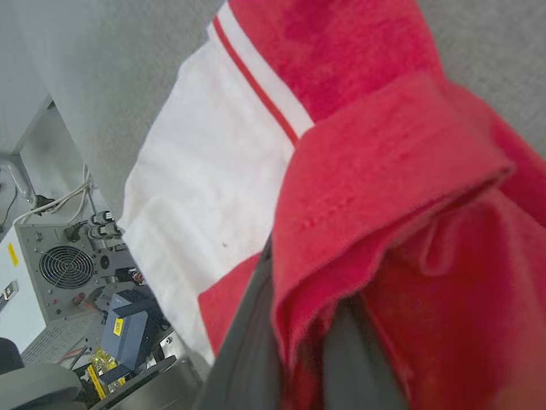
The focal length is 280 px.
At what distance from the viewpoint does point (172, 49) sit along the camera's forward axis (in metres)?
0.193

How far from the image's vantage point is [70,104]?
265 mm

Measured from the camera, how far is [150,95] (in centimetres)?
20.5

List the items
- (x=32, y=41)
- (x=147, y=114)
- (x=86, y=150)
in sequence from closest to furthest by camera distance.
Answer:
(x=147, y=114) < (x=86, y=150) < (x=32, y=41)

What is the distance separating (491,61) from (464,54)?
0.011 meters

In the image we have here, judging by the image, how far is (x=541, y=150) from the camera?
0.303ft

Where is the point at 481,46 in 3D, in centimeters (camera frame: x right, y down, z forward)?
(8.5, -6.5, 10.4)

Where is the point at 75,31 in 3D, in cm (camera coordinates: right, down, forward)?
(-18.5, -16.2, 26.7)

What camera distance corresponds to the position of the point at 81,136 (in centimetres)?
25.6

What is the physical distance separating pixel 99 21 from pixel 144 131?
0.404 ft

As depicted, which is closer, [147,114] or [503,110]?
[503,110]

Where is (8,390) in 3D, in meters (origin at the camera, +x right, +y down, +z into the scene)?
(-0.200, 0.140, 0.215)

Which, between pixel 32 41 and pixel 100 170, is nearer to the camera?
pixel 100 170

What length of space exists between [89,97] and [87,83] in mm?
13

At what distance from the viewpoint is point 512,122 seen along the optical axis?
9.7 cm

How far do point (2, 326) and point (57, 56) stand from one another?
0.736 meters

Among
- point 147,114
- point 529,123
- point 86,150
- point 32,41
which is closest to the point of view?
point 529,123

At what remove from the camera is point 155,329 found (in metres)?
0.500

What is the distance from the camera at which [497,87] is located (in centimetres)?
10.0

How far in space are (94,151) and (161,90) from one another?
0.092 m

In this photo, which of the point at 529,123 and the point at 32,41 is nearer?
the point at 529,123

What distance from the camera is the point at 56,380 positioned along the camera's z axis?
0.247 m

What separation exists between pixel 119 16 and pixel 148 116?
3.87 inches
